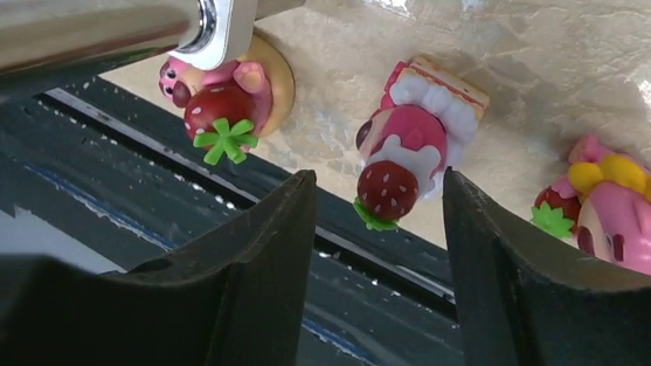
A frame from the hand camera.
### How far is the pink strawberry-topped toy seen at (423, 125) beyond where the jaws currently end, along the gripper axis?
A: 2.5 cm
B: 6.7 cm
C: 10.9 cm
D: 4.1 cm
A

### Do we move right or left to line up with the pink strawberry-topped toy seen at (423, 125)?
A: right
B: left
A

